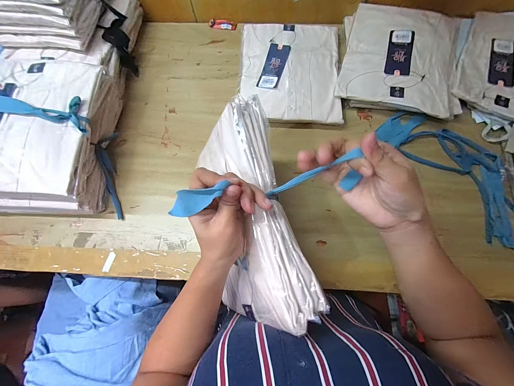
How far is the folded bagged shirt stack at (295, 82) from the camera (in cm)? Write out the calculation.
Endpoints: (240, 73), (337, 73)
Real size ≈ 21.2 cm
Size in pixels = 337 − 240 = 97 px
Focal length ≈ 230 px
Distance from the camera = focal length × real size ÷ size in pixels = 230 × 21.2 ÷ 97 = 50.3 cm
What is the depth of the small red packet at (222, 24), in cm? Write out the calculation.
Endpoints: (208, 23), (237, 26)
Real size ≈ 7.1 cm
Size in pixels = √((237 − 208)² + (26 − 23)²) = 29 px
Distance from the camera = focal length × real size ÷ size in pixels = 230 × 7.1 ÷ 29 = 56.3 cm
